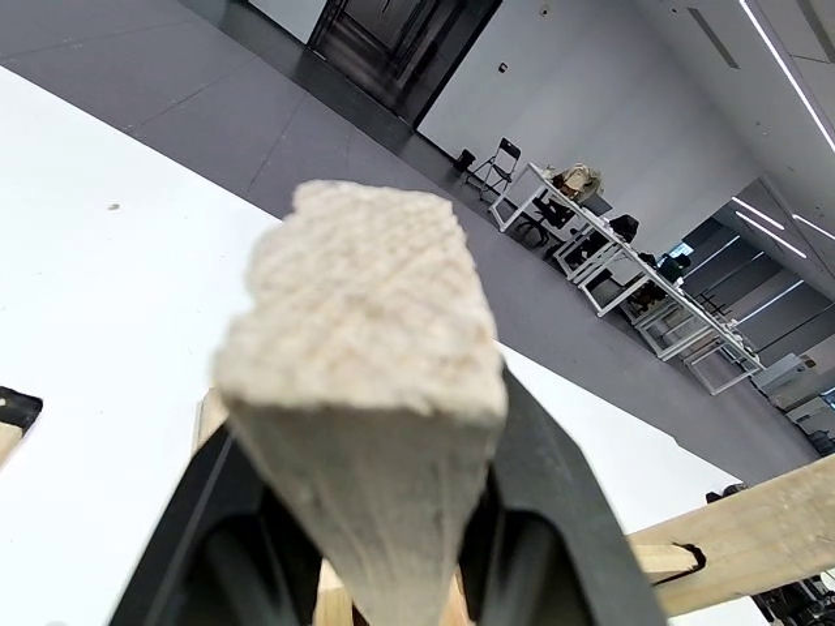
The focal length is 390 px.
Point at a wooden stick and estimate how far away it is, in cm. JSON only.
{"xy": [358, 377], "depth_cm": 4.5}
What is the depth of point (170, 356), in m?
0.26
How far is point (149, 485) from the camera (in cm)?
20.1
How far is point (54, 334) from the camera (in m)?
0.22
